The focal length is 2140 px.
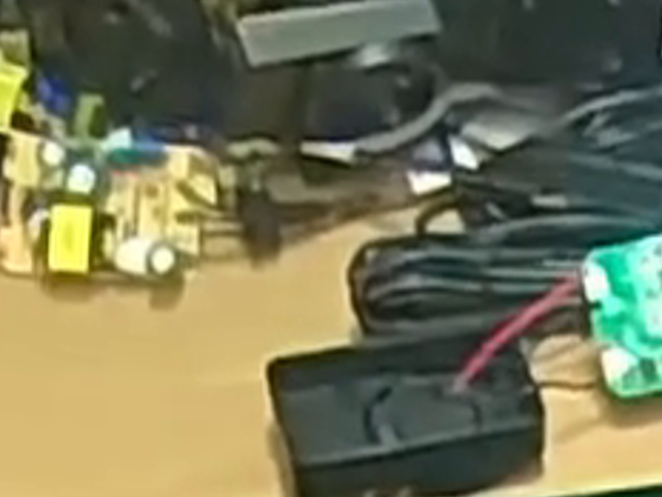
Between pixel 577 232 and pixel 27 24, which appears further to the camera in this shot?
pixel 27 24

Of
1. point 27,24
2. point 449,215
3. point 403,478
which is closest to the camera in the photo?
point 403,478

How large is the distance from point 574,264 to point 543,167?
36 millimetres

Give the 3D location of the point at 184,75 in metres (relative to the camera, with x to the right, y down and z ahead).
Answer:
(-0.038, -0.045, 0.564)

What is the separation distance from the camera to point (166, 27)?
0.552 metres

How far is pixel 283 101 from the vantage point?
55.6 centimetres

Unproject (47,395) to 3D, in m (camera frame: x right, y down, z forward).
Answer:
(-0.068, 0.036, 0.525)

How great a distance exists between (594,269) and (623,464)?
0.151ft

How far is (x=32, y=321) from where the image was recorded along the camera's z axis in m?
0.548

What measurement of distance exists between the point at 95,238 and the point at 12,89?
0.049m

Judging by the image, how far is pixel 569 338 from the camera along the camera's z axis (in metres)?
0.520

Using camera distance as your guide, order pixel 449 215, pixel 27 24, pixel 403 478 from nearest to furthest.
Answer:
pixel 403 478, pixel 449 215, pixel 27 24

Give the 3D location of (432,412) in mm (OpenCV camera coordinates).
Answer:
(24, 38, 499)

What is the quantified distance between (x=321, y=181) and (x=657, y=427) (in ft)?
0.404

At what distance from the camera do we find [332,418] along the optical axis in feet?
1.642

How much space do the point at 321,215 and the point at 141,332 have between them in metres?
0.059

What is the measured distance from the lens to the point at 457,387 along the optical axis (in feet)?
1.652

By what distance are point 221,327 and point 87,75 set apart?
3.47 inches

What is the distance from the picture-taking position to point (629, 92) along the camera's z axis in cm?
56.2

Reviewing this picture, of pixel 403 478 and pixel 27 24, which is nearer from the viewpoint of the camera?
pixel 403 478

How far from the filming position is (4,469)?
1.651ft

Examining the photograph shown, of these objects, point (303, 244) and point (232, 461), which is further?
point (303, 244)

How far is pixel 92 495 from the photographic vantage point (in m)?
0.496
